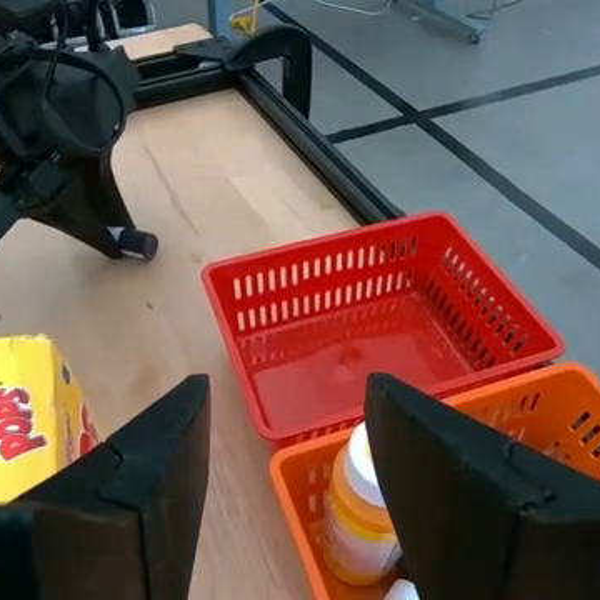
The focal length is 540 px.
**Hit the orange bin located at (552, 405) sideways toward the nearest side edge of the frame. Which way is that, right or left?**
right

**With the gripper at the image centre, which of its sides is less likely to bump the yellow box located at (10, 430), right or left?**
right

